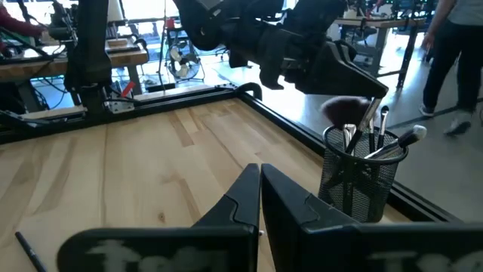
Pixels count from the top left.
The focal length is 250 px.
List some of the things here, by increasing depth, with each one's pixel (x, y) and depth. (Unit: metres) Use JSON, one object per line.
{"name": "makeup brush", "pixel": [417, 133], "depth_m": 0.230}
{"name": "black mesh cup", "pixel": [356, 186], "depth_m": 0.275}
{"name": "black pen", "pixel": [30, 253], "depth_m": 0.278}
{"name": "wooden workbench", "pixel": [166, 169], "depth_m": 0.415}
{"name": "wooden workbench", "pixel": [57, 67], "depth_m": 1.353}
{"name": "wooden workbench", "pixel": [419, 22], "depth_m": 2.906}

